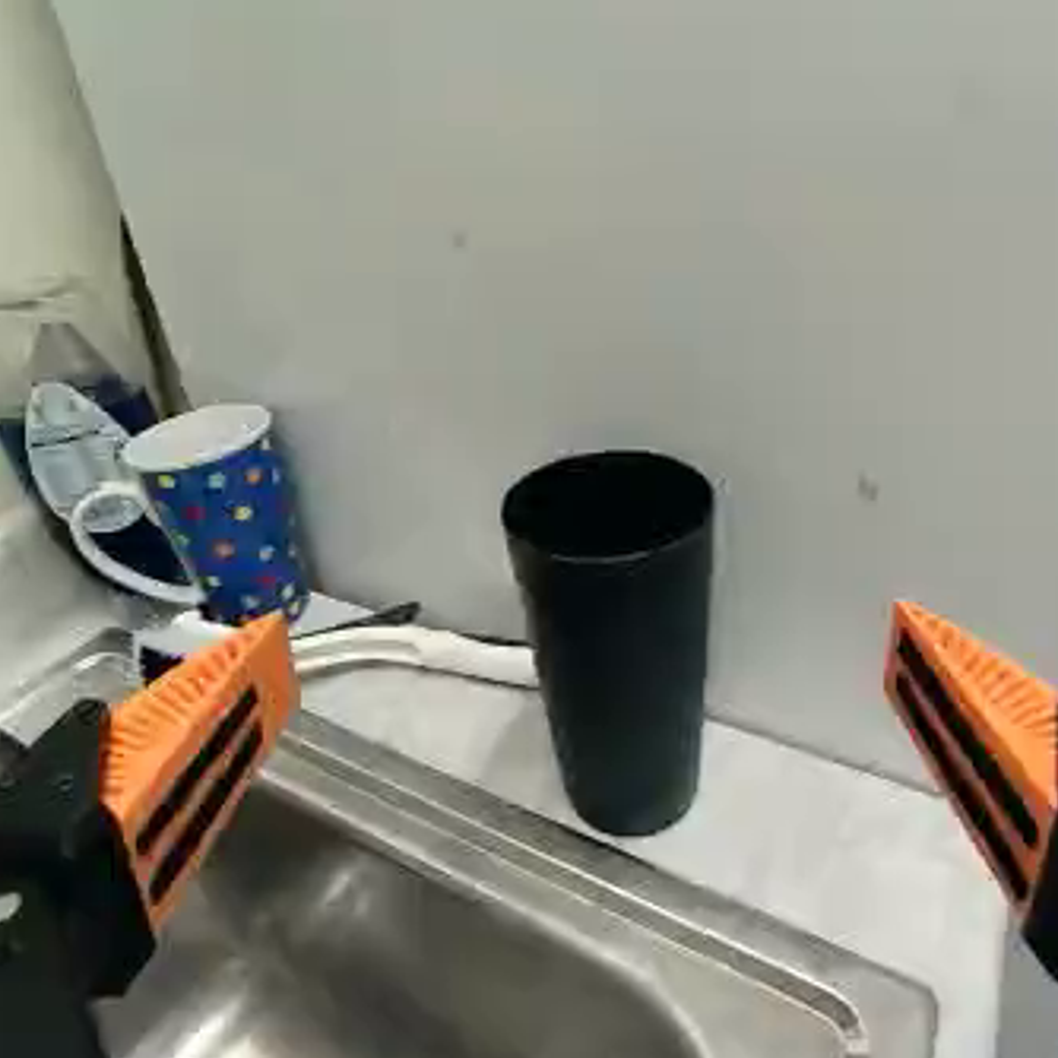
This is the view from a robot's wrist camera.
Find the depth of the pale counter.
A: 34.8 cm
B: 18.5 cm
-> A
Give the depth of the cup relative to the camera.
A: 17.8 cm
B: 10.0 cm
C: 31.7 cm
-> C
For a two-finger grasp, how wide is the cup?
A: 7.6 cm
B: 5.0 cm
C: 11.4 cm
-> A
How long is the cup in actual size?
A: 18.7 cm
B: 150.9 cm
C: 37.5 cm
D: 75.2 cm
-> A
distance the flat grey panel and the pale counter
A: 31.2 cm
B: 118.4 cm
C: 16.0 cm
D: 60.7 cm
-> A
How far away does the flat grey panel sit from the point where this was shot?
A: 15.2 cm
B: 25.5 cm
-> B
